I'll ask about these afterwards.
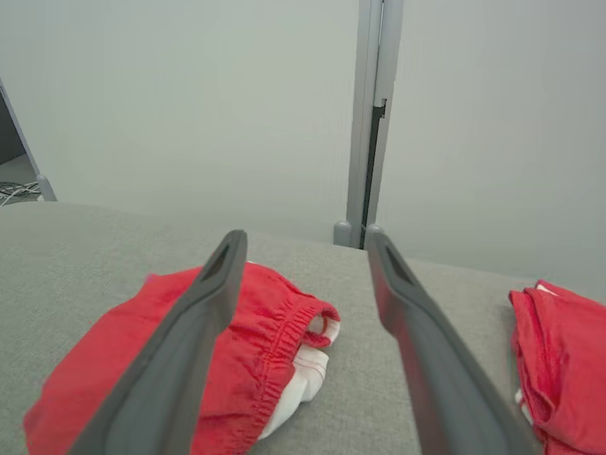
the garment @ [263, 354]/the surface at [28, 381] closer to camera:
the garment @ [263, 354]
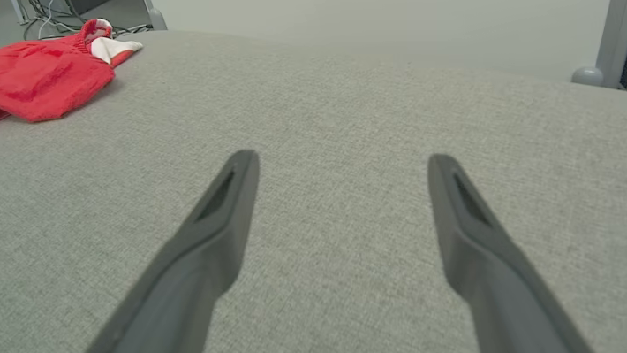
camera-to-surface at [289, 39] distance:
85 centimetres
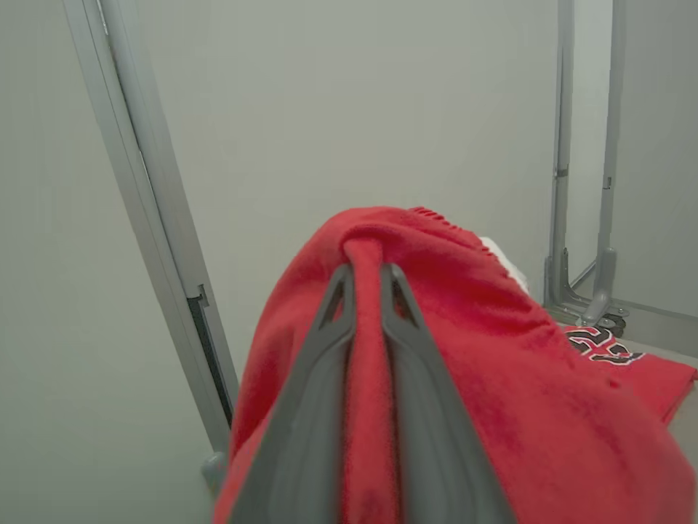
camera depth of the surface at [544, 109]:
86 centimetres
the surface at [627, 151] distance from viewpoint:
73 centimetres
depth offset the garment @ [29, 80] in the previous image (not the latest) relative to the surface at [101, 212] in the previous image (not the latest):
13 centimetres
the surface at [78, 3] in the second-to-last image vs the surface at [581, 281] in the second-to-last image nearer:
the surface at [581, 281] in the second-to-last image
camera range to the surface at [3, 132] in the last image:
35 centimetres
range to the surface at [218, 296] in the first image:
8 centimetres
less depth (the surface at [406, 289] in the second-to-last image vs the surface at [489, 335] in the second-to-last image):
the surface at [489, 335] in the second-to-last image
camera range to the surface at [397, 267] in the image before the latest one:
20 centimetres
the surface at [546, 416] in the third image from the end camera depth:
18 centimetres
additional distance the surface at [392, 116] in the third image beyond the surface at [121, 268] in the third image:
17 centimetres
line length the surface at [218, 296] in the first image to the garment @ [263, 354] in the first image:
12 centimetres
